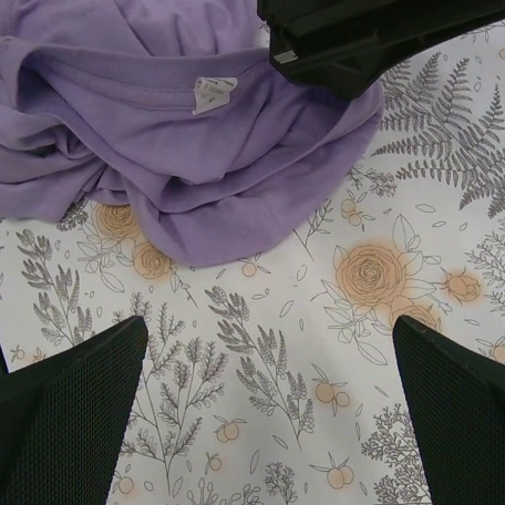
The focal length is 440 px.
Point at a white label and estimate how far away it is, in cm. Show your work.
Position in the image: (212, 91)
Edge pixels: (215, 78), (215, 107)
Span in pixels = 107 - 78 = 29 px
Real span ~ 1.7 cm
Depth = focal length * real span / span in pixels = 440 * 1.7 / 29 = 25.8 cm
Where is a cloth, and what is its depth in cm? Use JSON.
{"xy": [81, 107], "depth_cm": 24.1}
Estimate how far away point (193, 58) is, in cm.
23.0
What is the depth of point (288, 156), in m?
0.279
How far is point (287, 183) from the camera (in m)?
0.282
